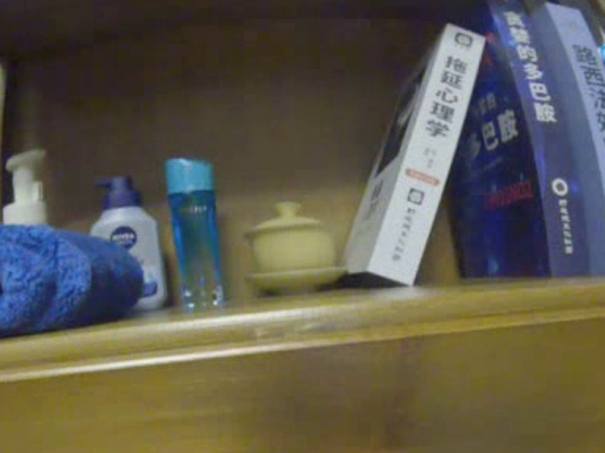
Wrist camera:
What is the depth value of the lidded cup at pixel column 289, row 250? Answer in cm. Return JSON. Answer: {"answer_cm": 39.6}
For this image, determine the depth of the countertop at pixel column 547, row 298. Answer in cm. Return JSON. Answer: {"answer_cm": 15.3}
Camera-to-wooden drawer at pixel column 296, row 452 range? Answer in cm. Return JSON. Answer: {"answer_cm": 13.3}
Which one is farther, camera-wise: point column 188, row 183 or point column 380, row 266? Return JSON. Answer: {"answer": "point column 188, row 183"}
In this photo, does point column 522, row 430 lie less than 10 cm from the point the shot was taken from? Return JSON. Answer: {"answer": false}
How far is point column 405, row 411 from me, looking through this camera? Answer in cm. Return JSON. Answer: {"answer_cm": 13.8}
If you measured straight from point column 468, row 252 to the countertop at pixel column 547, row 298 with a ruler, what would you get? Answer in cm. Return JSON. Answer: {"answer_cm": 31.8}
